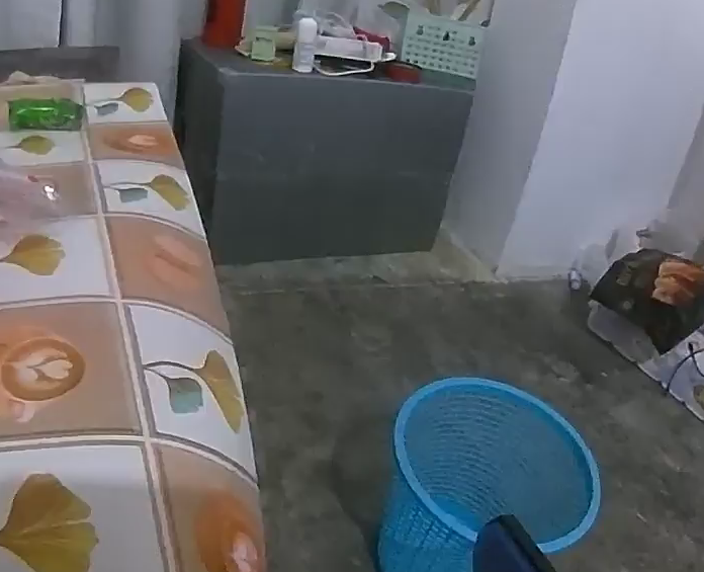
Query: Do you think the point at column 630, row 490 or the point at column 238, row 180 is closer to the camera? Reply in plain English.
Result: Should be the point at column 630, row 490.
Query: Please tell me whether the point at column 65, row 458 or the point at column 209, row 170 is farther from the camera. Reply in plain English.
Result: The more distant is the point at column 209, row 170.
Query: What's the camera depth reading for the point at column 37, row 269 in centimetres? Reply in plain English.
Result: Looks like 31.5 cm.
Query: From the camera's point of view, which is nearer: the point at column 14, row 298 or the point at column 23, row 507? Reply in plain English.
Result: Going with the point at column 23, row 507.
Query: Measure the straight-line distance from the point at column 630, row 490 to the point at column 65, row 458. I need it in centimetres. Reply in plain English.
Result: Just about 99.9 cm.
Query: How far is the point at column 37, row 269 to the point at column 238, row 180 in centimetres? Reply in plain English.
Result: Around 85.7 cm.
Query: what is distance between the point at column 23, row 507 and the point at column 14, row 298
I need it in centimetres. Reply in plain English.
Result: 13.8 cm or so.
